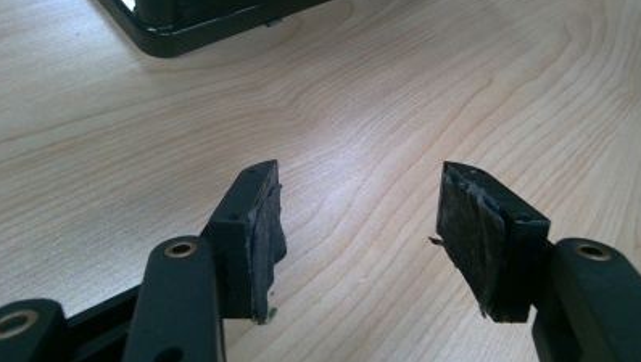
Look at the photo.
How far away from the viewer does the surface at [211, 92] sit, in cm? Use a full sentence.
The surface at [211, 92] has a depth from the camera of 16.1 cm.
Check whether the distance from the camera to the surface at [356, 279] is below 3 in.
no
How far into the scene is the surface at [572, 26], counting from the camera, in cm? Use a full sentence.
The surface at [572, 26] sits 30.0 cm from the camera.
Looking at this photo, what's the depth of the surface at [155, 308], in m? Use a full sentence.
In this image, the depth of the surface at [155, 308] is roughly 0.055 m.
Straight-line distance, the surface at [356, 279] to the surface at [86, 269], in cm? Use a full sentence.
The 3D distance between the surface at [356, 279] and the surface at [86, 269] comes to 9.6 cm.
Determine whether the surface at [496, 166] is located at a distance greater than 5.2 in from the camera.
yes
